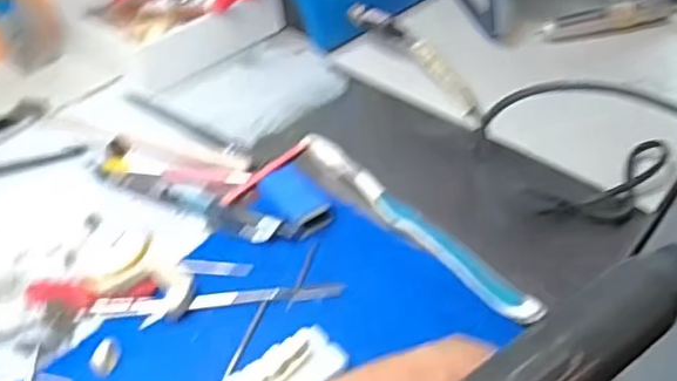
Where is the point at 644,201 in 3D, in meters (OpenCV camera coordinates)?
(0.184, 0.007, 0.395)

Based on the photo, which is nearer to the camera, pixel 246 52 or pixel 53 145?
pixel 53 145

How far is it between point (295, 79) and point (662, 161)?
0.261 m

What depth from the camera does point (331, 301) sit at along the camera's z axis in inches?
14.05

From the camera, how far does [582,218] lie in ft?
1.263

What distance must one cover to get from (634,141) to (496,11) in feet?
0.520

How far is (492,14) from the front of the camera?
51.1 centimetres

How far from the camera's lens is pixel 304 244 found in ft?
1.257

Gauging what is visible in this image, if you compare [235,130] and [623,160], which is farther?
[235,130]

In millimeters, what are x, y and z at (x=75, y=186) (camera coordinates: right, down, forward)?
(-155, -3, 429)

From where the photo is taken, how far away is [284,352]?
311 mm

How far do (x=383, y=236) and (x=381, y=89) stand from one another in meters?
0.149

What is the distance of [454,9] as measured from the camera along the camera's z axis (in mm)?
560

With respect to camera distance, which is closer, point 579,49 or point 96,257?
point 96,257

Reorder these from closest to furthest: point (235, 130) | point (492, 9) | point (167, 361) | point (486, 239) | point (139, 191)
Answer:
point (167, 361), point (486, 239), point (139, 191), point (235, 130), point (492, 9)

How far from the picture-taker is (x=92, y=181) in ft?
1.411

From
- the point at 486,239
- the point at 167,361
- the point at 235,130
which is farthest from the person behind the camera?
the point at 235,130

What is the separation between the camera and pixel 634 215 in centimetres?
38.9

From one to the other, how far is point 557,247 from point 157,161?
0.246 m

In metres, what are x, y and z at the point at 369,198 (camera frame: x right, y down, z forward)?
(0.018, 0.004, 0.397)

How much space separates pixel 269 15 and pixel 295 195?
0.195 metres

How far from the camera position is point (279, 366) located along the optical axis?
30.9 cm

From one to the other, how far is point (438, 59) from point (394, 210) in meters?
0.148
